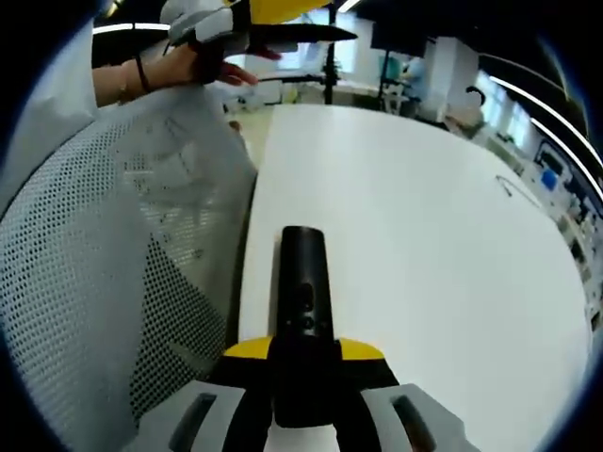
Compute the depth difference, the white table seen at (424, 235) minus the black remote seen at (302, 282). Answer: 63mm.
Is the spot at (382, 131) in excess of 700mm from the lens? (yes/no) Answer: No.
What's the length of the vector from the white table seen at (424, 235) to the black remote seen at (302, 282)? Answer: 152mm.
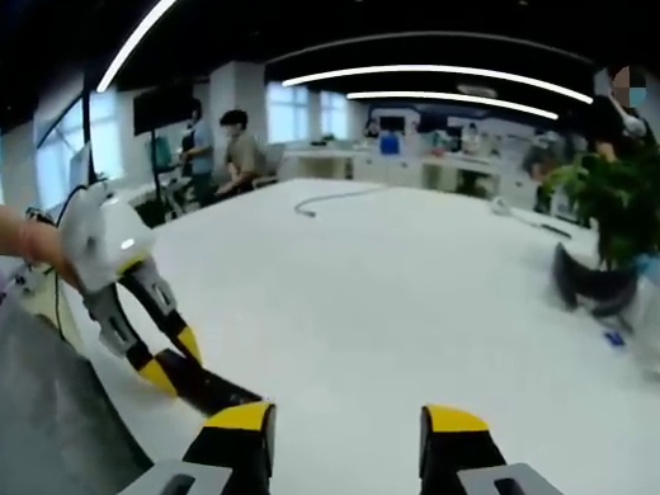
Compute the depth difference, the spot at (237, 99) minus the spot at (546, 312). Answer: 2784mm.
Is the spot at (180, 418) in excess of 100mm from the lens? (yes/no) Answer: Yes.
What's the length of the vector from the spot at (249, 170) to the table seen at (419, 292)? Answer: 2201mm.
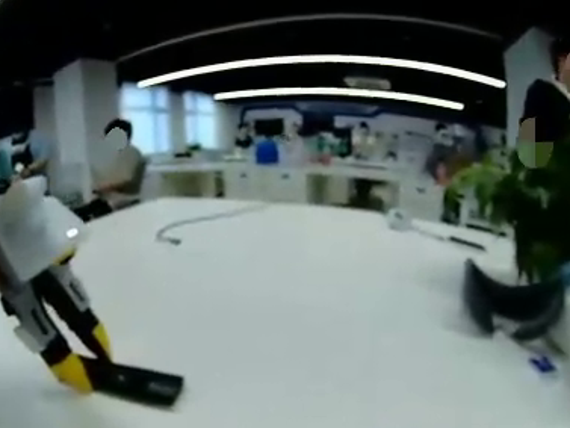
Compute the depth difference, the spot at (278, 91) minus the spot at (129, 94). Answer: 843mm.
Is the spot at (490, 322) in excess of 150mm from the lens? (yes/no) Answer: Yes.
What's the length of the vector from the spot at (71, 170) to the spot at (278, 91)? Answer: 3365mm.
